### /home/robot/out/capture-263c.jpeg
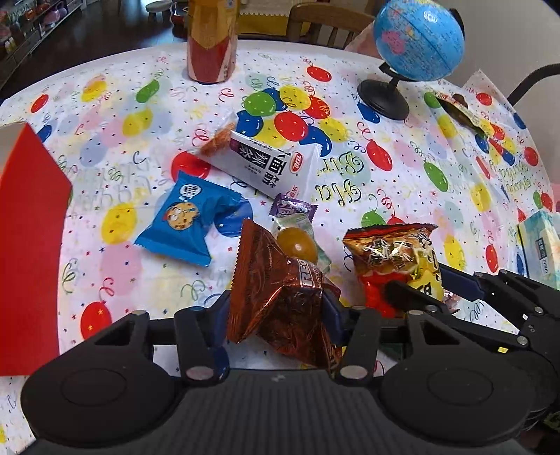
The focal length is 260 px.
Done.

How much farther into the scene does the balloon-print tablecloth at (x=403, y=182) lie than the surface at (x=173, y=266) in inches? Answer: 3.5
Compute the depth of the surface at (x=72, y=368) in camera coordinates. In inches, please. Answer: 1.9
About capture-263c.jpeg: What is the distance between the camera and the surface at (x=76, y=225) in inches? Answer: 8.3
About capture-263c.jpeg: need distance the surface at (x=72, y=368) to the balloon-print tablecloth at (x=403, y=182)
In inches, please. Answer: 13.9
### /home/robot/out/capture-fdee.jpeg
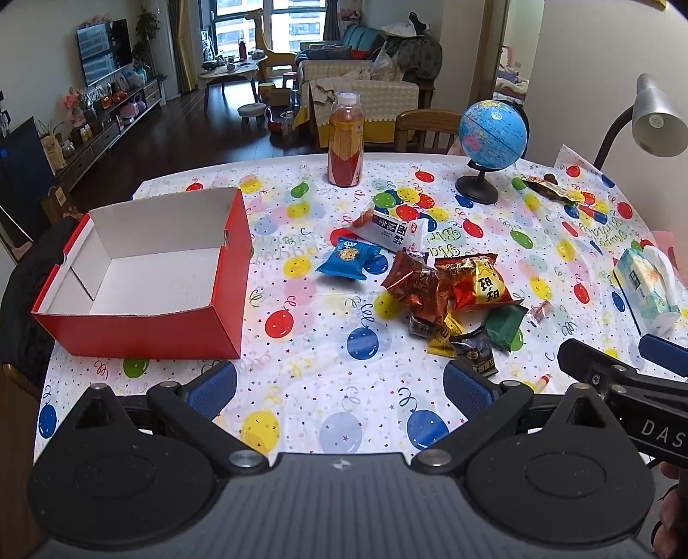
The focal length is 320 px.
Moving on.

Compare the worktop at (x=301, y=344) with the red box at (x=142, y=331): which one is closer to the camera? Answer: red box
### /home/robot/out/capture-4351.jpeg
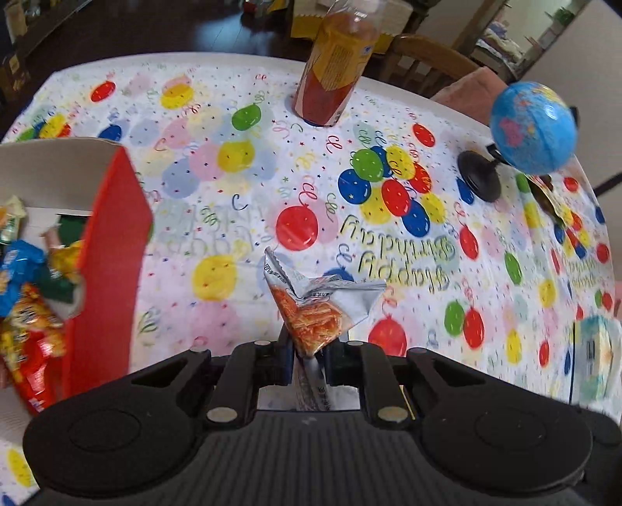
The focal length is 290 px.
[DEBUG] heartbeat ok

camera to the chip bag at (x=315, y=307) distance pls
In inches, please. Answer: 5.3
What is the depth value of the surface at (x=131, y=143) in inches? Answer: 10.8
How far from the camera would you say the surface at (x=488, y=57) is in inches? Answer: 80.8
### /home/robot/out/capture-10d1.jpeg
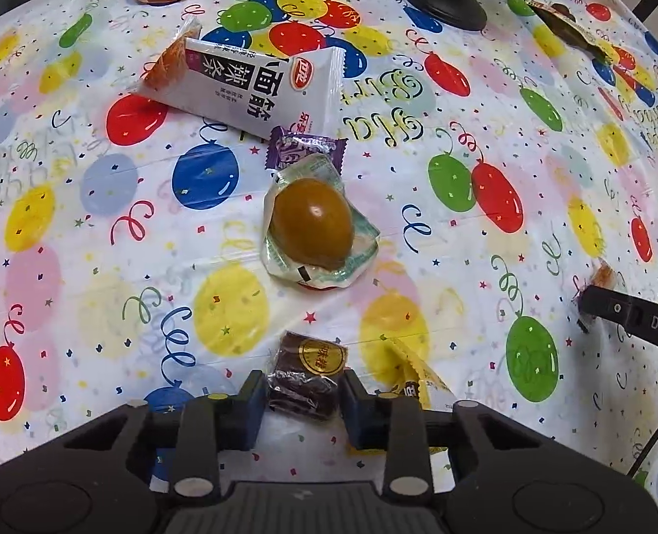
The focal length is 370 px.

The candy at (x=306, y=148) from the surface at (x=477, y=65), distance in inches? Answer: 8.2
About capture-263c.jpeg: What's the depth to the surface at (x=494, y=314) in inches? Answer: 10.1
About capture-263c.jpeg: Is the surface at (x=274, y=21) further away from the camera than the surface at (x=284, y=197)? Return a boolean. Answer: True
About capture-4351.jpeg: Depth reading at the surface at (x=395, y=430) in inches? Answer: 2.2
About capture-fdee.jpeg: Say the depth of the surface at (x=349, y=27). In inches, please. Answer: 130.4
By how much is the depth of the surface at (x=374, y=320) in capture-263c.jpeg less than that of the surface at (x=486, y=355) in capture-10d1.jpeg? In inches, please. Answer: 3.8
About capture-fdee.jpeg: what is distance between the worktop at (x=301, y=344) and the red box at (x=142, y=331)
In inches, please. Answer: 7.4
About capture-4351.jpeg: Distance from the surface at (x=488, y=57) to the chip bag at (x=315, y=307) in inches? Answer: 135.5
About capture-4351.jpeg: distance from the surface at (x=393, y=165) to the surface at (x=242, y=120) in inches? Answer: 8.0
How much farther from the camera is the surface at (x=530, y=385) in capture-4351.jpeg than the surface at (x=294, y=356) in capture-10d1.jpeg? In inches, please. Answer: 6.3
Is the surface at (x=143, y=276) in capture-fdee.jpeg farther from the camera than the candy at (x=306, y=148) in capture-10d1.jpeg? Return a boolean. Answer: True
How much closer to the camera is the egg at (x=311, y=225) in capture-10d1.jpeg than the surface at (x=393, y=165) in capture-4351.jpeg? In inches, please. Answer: 7.6
